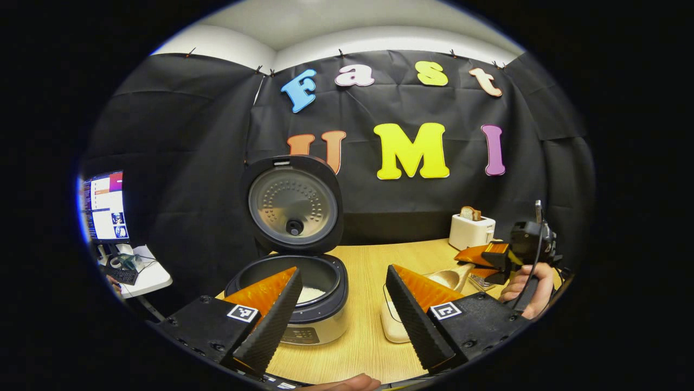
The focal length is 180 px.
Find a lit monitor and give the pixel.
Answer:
(104,206)

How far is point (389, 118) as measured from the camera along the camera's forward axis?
0.719 metres

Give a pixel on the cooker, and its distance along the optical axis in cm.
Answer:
(324,318), 16.6 cm

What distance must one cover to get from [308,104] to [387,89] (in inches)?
17.61

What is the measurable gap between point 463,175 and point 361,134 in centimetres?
52.5

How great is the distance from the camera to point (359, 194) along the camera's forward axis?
789 mm

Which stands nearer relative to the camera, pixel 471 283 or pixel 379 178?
pixel 471 283

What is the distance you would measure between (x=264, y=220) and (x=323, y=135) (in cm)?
63.2

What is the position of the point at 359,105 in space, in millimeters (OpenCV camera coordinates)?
(68, -526, 756)

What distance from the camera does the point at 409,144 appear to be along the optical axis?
705 mm

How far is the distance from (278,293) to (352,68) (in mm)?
1141

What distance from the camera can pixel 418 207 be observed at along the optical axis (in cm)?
72.9

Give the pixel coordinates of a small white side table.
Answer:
(146,274)

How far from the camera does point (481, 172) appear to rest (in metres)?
0.610

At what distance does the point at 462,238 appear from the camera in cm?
55.6

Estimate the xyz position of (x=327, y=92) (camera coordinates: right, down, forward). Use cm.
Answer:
(-10.4, -67.3, 79.9)

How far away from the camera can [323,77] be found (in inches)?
31.32

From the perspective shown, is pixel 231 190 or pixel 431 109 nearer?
pixel 431 109

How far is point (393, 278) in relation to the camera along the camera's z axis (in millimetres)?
120
